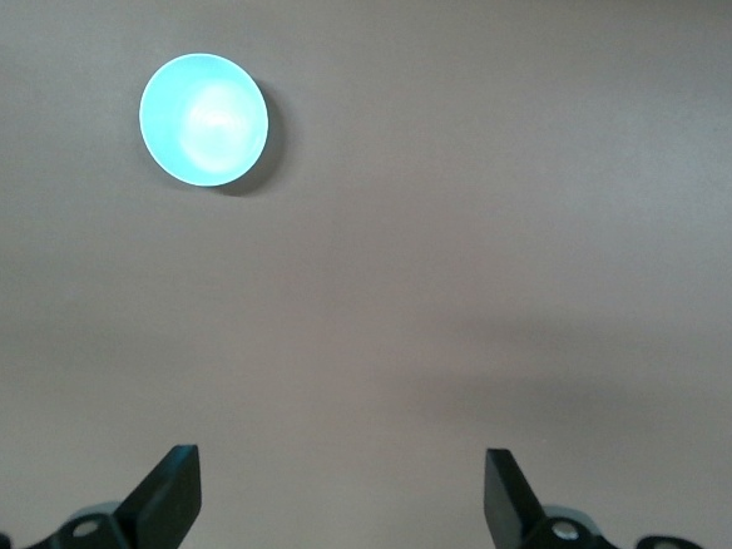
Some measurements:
<question>Depth of the blue bowl near x=204, y=118 from the viewer? Reply in plain English.</question>
<answer>Looks like 495 millimeters.</answer>
<question>Where along the depth axis is the spot at x=187, y=211, counting from the camera? Reply in plain English.</question>
<answer>Its depth is about 516 millimeters.</answer>
<question>Find the real distance, not the image one, between the blue bowl near x=204, y=118 and the spot at x=539, y=419. Reply in plain English.</question>
<answer>It's about 492 millimeters.</answer>
<question>Is the gap between the camera and the spot at x=166, y=218 smaller than 200 millimeters?</question>
<answer>no</answer>
<question>Tell me the distance from the camera to the spot at x=659, y=53. Reply in plain English.</question>
<answer>Somewhere near 485 millimeters.</answer>
<question>Between the spot at x=529, y=532 and the spot at x=691, y=468, which is at greater depth? Reply in plain English.</question>
<answer>The spot at x=691, y=468 is the more distant one.</answer>
